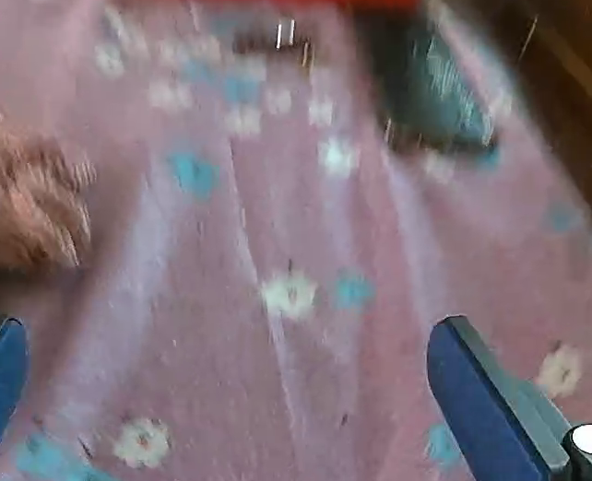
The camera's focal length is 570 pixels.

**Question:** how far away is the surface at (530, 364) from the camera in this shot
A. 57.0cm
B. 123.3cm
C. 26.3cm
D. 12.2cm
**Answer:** C

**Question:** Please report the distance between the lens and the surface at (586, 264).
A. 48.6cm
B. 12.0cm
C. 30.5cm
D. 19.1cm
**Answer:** C

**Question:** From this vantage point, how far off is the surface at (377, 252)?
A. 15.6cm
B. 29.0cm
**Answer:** B

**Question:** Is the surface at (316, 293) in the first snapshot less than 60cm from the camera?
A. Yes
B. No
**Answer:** A

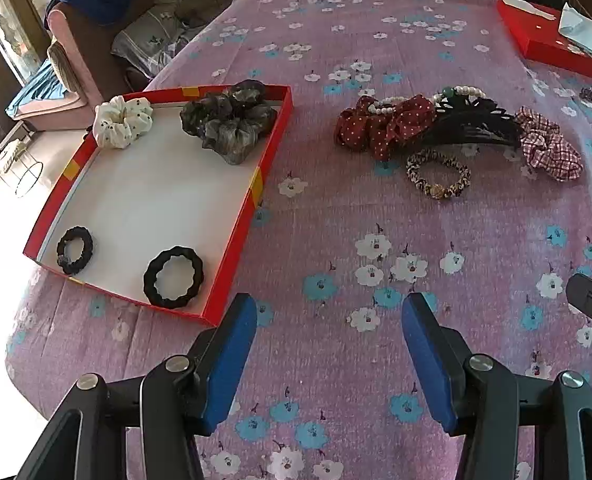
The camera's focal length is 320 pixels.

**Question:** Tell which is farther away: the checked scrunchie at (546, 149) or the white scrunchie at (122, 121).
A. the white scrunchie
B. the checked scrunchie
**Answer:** A

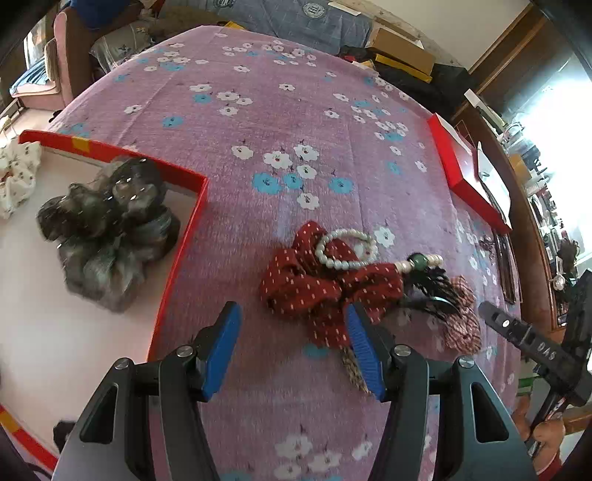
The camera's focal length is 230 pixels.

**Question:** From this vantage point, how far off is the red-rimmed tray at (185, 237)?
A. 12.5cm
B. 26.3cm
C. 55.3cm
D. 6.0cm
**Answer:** A

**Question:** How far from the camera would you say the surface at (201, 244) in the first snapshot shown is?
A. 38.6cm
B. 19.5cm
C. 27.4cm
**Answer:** C

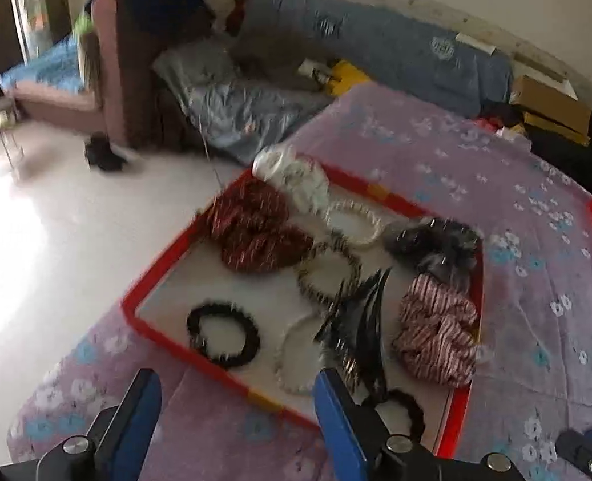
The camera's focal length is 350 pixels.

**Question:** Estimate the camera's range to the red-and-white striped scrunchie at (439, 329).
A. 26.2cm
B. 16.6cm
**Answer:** A

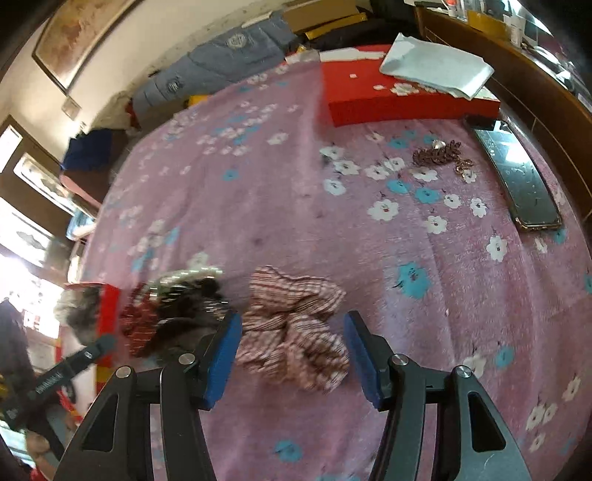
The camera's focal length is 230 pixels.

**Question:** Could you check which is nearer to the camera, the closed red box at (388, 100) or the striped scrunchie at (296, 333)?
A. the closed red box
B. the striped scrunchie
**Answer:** B

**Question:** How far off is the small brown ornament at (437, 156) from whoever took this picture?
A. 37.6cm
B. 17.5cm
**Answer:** B

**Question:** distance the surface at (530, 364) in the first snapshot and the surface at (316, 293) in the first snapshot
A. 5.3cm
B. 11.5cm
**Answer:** B

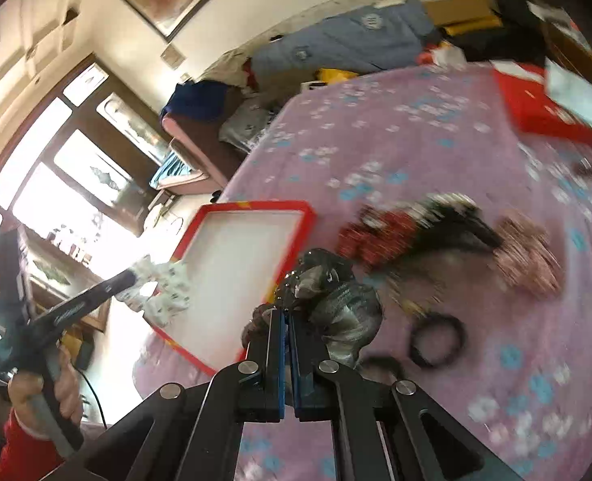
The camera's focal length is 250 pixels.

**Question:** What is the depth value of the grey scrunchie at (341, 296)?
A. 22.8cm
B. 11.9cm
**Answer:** B

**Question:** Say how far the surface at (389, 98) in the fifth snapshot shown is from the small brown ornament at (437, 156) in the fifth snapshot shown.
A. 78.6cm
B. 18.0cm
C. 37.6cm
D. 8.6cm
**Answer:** D

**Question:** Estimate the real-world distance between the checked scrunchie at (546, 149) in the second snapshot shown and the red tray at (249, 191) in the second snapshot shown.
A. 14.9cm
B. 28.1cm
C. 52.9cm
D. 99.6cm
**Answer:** B

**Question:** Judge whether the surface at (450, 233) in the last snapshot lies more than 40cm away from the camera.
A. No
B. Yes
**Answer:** A

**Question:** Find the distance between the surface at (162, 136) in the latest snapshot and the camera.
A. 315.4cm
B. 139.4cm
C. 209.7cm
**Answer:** A

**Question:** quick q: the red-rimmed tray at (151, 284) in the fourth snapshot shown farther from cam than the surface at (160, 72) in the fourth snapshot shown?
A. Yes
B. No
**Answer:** B

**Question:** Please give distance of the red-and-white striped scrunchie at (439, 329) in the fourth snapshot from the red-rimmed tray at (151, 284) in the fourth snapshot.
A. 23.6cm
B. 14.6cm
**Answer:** A

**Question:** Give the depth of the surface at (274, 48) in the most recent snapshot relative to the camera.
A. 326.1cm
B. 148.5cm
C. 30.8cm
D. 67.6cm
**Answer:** B

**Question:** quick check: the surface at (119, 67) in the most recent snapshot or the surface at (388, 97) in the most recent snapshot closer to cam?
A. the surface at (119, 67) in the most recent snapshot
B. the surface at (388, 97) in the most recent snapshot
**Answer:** B

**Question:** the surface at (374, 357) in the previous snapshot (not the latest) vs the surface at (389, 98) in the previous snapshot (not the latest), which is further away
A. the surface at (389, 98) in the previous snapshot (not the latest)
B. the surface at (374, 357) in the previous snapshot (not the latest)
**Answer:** A

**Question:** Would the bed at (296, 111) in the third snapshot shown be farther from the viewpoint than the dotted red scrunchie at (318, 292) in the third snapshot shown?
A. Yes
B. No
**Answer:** A

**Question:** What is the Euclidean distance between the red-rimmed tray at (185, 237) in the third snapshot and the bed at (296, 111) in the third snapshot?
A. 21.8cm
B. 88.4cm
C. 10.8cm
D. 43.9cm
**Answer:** A

